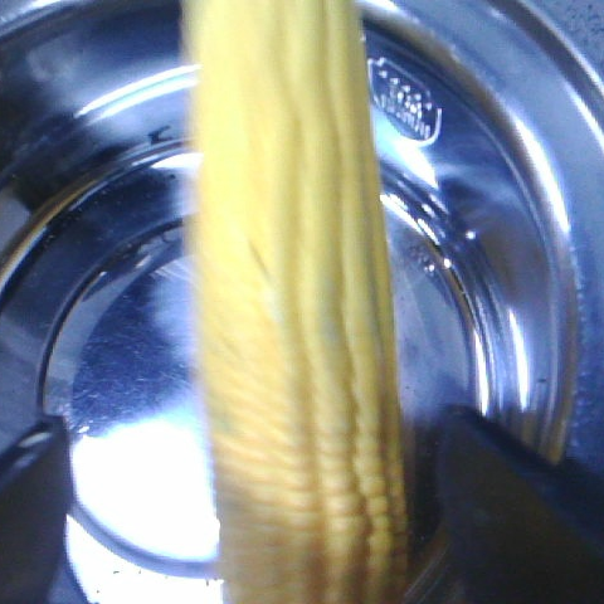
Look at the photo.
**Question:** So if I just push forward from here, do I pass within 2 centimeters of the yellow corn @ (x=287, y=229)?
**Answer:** no

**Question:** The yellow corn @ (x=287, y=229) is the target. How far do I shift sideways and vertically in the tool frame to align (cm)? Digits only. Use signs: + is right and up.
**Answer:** [0.6, 4.2]

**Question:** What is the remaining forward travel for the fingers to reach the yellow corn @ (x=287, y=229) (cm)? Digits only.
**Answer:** 0.9

